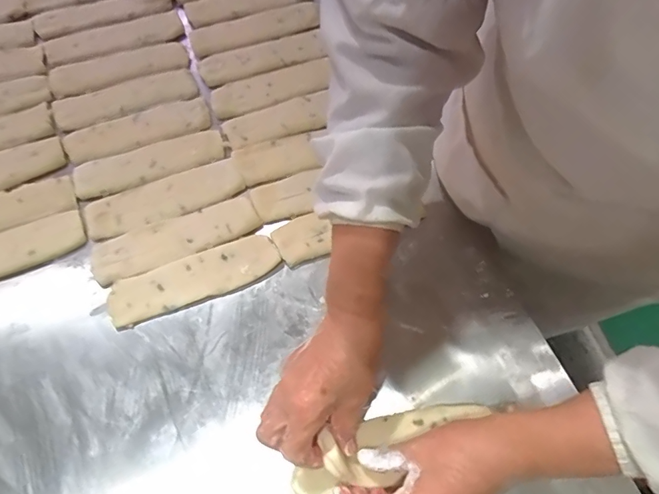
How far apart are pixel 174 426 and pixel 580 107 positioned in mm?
450

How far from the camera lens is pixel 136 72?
0.626 m

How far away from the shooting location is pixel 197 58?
64.8 cm

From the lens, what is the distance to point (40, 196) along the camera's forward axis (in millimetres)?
552

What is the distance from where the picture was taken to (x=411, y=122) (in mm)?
343

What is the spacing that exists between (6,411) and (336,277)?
0.374 meters

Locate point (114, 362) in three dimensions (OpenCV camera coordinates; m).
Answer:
(-0.231, 0.124, 0.477)

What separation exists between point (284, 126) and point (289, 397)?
379mm

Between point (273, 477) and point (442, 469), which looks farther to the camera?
point (273, 477)

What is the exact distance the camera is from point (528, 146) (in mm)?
365

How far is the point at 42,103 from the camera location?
0.598 metres

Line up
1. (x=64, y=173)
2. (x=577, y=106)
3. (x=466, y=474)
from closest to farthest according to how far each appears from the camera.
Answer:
(x=577, y=106), (x=466, y=474), (x=64, y=173)

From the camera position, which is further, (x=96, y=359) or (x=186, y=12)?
(x=186, y=12)

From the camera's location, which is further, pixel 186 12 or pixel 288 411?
pixel 186 12

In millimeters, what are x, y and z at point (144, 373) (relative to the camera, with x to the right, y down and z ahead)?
(-198, 136, 477)

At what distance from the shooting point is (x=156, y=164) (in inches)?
22.19

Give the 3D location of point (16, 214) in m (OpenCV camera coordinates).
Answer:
(-0.377, -0.039, 0.536)

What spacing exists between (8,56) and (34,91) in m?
0.077

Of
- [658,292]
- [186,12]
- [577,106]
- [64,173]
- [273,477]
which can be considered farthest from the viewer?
[186,12]

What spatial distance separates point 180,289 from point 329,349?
0.229 m

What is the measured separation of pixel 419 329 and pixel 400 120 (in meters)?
0.260

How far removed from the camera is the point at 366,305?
34.9 centimetres

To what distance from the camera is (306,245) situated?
522 millimetres
